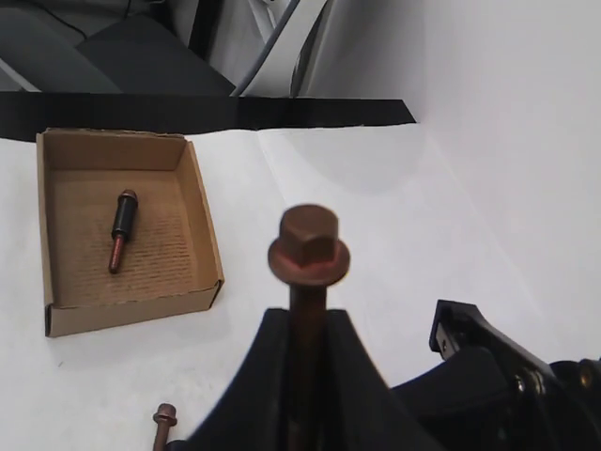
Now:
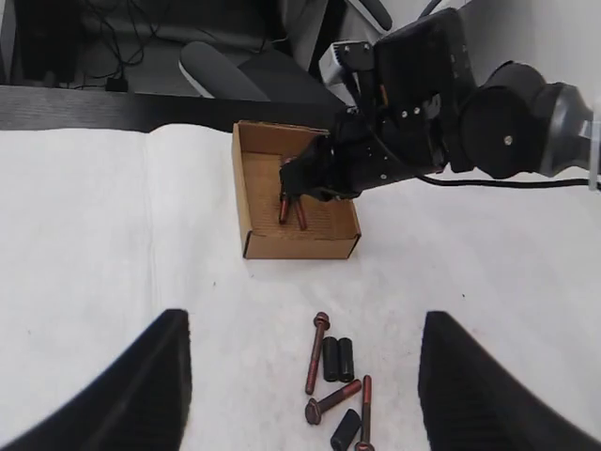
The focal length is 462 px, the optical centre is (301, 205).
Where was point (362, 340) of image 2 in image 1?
hidden
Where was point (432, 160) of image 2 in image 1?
moved
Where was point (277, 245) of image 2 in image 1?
[96, 314]
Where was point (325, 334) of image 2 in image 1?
[170, 436]
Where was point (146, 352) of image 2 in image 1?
on the gripper
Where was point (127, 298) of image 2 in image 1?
out of view
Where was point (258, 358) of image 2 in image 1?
out of view
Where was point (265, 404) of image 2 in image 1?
out of view
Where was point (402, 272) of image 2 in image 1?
hidden
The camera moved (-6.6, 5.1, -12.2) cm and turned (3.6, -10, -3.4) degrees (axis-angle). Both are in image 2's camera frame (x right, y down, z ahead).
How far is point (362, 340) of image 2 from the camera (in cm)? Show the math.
In image 1: hidden, so can't triangulate
Depth by eye ~ 45.4 cm
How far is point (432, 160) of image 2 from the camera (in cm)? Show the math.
In image 1: it moved, so can't triangulate
Depth by eye ~ 34.3 cm
